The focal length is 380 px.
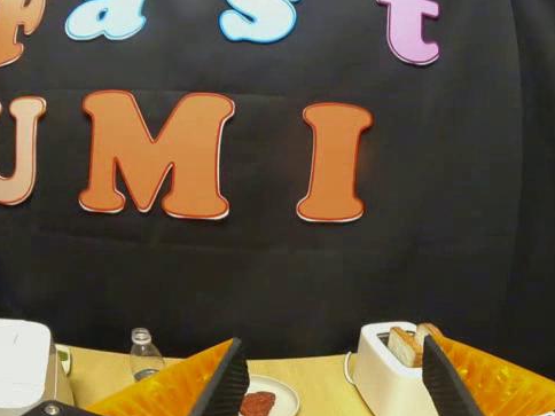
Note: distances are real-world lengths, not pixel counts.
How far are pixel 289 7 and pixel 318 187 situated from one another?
50.1cm

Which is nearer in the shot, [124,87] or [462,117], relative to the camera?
[124,87]

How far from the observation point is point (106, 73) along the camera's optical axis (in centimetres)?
73.9

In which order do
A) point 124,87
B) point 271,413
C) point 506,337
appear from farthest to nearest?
point 506,337 → point 124,87 → point 271,413

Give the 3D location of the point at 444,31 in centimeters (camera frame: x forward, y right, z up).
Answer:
(80.7, 43.8, 53.8)

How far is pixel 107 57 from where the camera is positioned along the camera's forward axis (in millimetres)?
734

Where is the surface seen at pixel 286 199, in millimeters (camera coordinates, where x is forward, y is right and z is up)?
(833, 19, 20)

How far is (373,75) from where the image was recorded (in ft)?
2.648

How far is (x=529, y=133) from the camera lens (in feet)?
2.713

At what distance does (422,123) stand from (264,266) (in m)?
0.552

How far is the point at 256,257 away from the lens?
0.845 m

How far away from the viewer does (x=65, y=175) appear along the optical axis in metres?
0.764

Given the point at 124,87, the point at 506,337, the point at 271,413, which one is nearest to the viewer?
the point at 271,413

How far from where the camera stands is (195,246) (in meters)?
0.826

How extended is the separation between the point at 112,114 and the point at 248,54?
0.344 meters

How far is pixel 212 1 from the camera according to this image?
0.738 meters

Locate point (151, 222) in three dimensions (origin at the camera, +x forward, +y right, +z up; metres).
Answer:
(0.805, -0.287, -0.042)

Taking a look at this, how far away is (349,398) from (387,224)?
0.471m

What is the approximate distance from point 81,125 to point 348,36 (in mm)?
679

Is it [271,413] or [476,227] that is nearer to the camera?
[271,413]

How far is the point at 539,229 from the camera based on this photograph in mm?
784

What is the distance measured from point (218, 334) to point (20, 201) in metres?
0.627
